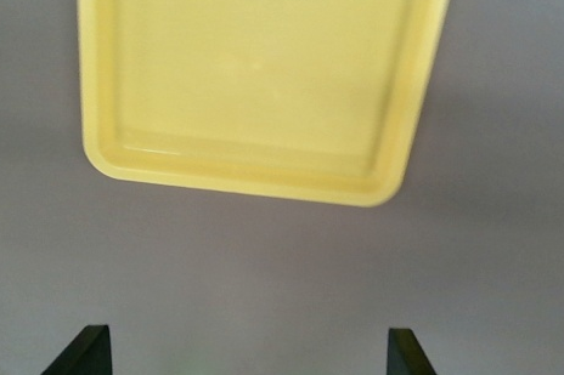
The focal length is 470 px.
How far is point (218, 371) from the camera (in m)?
0.645
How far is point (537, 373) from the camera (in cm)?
65.8
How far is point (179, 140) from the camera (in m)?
0.508
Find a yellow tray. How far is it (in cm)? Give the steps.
Position in the image: (257, 50)
Edge pixels: (80, 32), (426, 81)
Apparent size = √((426 - 80)² + (81 - 32)²) = 349 px
Physical size ≈ 33.2 cm
Distance from the camera = focal length × physical size / apparent size = 470 × 33.2 / 349 = 44.7 cm
